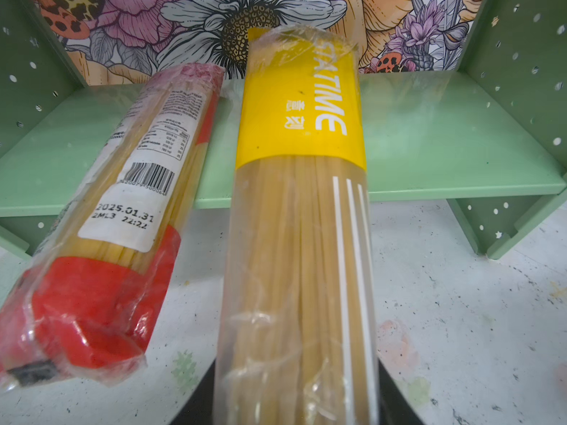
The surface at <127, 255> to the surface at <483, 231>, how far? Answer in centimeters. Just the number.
35
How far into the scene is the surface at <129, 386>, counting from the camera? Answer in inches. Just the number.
9
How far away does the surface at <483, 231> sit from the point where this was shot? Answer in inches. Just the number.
11
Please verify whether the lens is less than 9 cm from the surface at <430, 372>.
No
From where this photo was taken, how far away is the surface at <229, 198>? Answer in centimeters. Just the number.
19
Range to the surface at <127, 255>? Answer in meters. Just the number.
0.13
